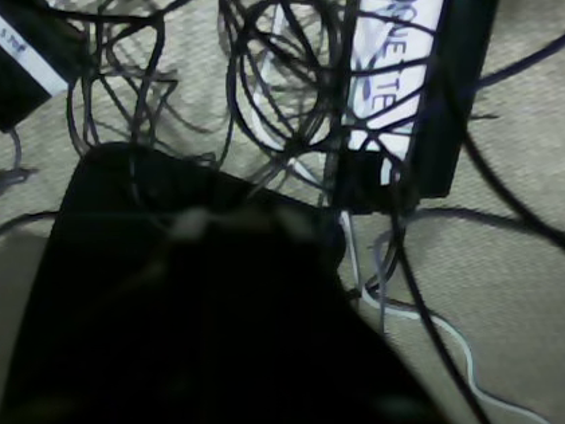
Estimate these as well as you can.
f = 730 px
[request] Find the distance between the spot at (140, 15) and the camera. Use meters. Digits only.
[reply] 0.620
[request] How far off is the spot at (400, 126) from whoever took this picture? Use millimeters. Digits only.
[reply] 627
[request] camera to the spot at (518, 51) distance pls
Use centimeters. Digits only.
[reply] 67.0
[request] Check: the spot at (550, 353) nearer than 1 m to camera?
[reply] yes
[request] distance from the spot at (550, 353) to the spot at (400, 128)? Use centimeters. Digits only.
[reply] 40.1
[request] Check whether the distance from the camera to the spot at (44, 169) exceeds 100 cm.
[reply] no
